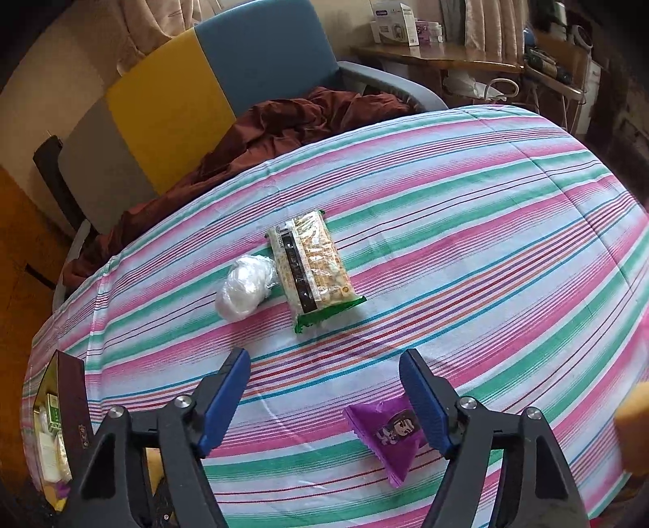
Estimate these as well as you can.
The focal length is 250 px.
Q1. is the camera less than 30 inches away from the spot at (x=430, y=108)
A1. Yes

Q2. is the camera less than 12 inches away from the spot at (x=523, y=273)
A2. Yes

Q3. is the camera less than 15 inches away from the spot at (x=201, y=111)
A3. No

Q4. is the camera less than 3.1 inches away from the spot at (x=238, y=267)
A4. No

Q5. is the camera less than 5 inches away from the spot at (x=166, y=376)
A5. No

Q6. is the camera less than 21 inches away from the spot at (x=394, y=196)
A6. Yes

